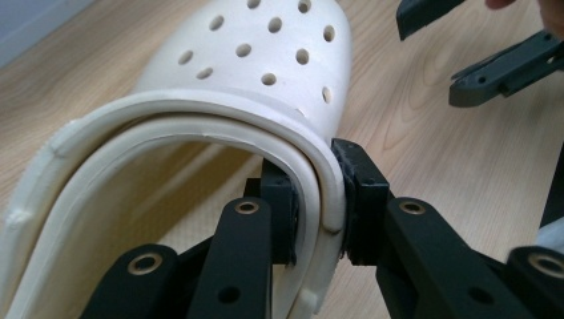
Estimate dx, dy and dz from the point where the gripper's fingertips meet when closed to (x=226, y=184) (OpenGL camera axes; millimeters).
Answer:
(-42, -12, -54)

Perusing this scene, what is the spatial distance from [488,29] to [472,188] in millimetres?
173

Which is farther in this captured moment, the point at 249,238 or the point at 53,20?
the point at 53,20

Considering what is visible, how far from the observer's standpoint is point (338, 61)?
124 millimetres

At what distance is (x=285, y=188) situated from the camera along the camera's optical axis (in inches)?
2.97

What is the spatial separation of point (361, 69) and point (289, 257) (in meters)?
0.18

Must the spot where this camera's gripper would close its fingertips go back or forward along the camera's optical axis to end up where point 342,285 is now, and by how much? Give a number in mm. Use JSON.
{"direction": "forward", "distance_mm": 53}

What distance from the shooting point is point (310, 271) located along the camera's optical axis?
0.09m

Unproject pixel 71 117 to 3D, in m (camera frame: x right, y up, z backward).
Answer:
(-0.118, 0.024, -0.160)

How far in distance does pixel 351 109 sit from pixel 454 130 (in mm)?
86

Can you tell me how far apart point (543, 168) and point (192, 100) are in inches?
11.23

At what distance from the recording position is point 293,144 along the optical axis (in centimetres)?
7.7

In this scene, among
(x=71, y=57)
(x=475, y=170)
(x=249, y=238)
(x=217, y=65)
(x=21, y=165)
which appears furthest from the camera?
(x=475, y=170)

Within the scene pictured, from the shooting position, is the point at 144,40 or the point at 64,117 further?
the point at 144,40

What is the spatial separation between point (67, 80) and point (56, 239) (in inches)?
5.27

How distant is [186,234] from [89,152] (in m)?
0.09

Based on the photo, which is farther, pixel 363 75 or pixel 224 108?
pixel 363 75

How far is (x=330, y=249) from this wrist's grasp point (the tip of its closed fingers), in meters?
0.04

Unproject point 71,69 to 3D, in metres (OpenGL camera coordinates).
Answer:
(-0.125, 0.053, -0.169)

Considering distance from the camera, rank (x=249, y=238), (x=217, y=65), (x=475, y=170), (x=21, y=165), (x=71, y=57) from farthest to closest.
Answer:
(x=475, y=170)
(x=71, y=57)
(x=21, y=165)
(x=217, y=65)
(x=249, y=238)

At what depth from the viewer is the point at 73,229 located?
0.244ft

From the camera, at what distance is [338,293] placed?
16.2 cm

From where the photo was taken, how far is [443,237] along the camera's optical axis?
61 mm

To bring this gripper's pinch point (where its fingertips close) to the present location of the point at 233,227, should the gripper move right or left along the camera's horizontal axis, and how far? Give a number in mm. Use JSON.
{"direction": "left", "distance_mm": 21}

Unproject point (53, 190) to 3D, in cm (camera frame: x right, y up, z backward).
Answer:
(-5.6, -0.8, -7.1)

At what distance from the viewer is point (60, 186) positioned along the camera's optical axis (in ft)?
0.23

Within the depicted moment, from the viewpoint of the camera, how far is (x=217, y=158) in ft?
0.53
